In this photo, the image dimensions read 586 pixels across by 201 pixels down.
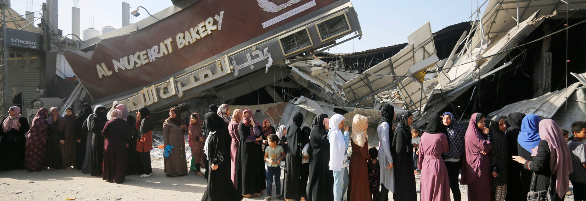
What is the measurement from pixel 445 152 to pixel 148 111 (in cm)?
534

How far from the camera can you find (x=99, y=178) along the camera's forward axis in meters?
6.80

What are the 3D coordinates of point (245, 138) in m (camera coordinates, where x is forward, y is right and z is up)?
(5.15, -0.69, -0.55)

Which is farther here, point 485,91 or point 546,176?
point 485,91

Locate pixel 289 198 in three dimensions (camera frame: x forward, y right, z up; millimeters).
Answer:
(5137, -51, -1401)

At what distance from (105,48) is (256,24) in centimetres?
521

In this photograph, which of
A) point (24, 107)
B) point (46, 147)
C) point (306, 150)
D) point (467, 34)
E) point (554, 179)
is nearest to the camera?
point (554, 179)

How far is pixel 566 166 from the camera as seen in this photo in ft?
12.7

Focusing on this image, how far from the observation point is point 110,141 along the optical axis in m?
6.37

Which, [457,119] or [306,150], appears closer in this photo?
[306,150]

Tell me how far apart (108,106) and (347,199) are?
9.63m

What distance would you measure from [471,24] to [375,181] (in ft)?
42.4

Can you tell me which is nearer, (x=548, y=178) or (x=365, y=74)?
(x=548, y=178)

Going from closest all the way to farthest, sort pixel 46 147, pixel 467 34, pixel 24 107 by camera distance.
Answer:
1. pixel 46 147
2. pixel 24 107
3. pixel 467 34

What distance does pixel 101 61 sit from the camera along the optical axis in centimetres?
1167

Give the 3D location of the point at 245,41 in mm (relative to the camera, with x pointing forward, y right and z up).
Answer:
(10234, -1345, 1669)

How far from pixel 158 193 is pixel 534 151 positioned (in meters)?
5.24

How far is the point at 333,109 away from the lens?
37.9 ft

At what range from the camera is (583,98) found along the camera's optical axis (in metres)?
8.16

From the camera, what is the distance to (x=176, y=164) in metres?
6.91

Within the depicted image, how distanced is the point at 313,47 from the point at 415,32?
3.39 metres

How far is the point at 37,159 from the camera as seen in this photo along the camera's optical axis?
743cm

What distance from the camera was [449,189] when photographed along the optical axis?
13.8ft
